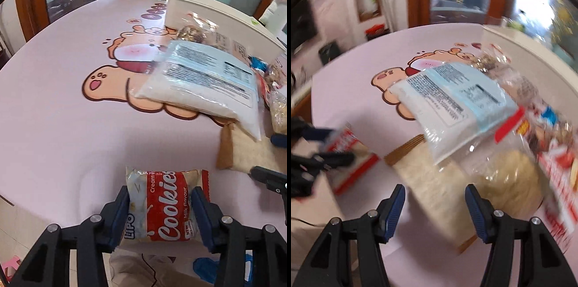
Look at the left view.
**Question:** From the pink table at (x=49, y=123), how far is point (x=119, y=174)? No need to be exact.
**Answer:** 10 centimetres

**Question:** Depth estimate for the pink table at (x=49, y=123), please. No need to be exact.
**Answer:** 15 centimetres

**Question:** Please tell me whether point (x=189, y=49) or point (x=277, y=185) is farther from the camera.
**Answer:** Point (x=189, y=49)

**Question:** When you look at this photo, can you tell me which of the two, point (x=94, y=128) or point (x=93, y=55), is positioned farther away from the camera that took it?
**Answer:** Point (x=93, y=55)

**Question:** Is distance camera to point (x=119, y=174) smaller than 6.5 centimetres? Answer yes or no.
**Answer:** No

**Question:** Could you estimate how far point (x=224, y=144) is from the camera? No need to be exact.
**Answer:** 14 centimetres

